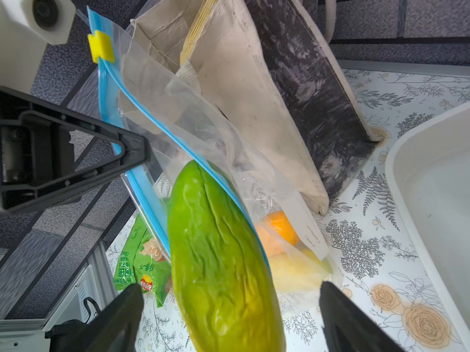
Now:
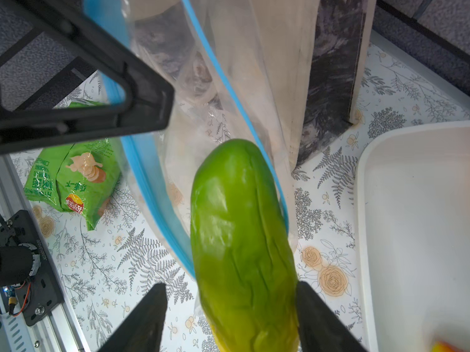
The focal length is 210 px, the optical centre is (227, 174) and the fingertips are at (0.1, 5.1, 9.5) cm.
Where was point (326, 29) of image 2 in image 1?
[301, 80]
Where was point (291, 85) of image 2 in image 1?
[284, 129]
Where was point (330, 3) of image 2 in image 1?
[294, 63]
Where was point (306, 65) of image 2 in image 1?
[283, 110]
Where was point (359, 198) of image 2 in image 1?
[401, 210]
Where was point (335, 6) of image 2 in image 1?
[299, 63]
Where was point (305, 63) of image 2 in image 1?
[282, 109]
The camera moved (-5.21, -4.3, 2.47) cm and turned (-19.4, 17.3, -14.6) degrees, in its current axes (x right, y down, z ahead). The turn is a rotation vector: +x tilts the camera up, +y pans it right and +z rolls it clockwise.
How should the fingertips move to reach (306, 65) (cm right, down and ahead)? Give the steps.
Match in image 1: (283, 110)
Lens distortion: small
Without the rotation = (283, 110) rotated by (19.4, -17.3, 14.6) degrees = (248, 37)
Shift in x = 248 - 306 = -58 px
Pixels from centre = 248 - 227 = 21 px
Depth = (focal length · move right - pixels from centre · move ahead) / shift = (210 · (-5.21) - 21 · 2.47) / (-58) = (-1094.1 - 51.87) / (-58) = -1145.97 / (-58) = 19.8 cm
Right of the camera ≈ 7.4 cm
Down from the camera ≈ -9.5 cm
Offset = (right, down, depth) - fingertips = (7.4, -9.5, 19.8) - (0.1, 5.1, 9.5) = (7.3, -14.6, 10.3) cm
Is that point where the fingertips would close? no
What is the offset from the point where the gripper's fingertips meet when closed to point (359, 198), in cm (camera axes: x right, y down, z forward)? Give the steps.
Match in image 1: (401, 210)
Lens distortion: small
Without the rotation = (401, 210) rotated by (19.4, -17.3, 14.6) degrees = (308, 166)
Shift in x = 308 - 359 = -51 px
Pixels from centre = 308 - 227 = 81 px
Depth = (focal length · move right - pixels from centre · move ahead) / shift = (210 · (-5.21) - 81 · 2.47) / (-51) = (-1094.1 - 200.07) / (-51) = -1294.17 / (-51) = 25.4 cm
Right of the camera ≈ 16.0 cm
Down from the camera ≈ 2.7 cm
Offset = (right, down, depth) - fingertips = (16.0, 2.7, 25.4) - (0.1, 5.1, 9.5) = (15.9, -2.4, 15.9) cm
Is that point where the fingertips would close? no
